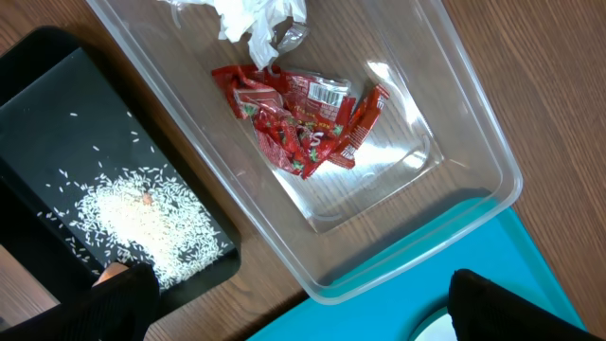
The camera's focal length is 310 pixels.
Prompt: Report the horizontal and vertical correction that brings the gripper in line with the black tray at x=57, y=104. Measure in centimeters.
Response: 23.9 to the left; 0.0 up

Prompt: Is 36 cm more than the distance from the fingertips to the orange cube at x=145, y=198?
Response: Yep

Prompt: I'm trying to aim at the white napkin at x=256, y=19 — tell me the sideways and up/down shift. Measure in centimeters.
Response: 3.6 to the left; 7.3 up

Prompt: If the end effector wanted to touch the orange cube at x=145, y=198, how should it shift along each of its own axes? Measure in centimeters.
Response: 16.5 to the left; 9.4 down; 20.3 forward

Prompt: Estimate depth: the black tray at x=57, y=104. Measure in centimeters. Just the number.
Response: 29.6

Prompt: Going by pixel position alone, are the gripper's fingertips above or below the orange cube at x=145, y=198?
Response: Below

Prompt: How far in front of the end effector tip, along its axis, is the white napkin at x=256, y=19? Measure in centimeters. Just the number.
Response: 19.2

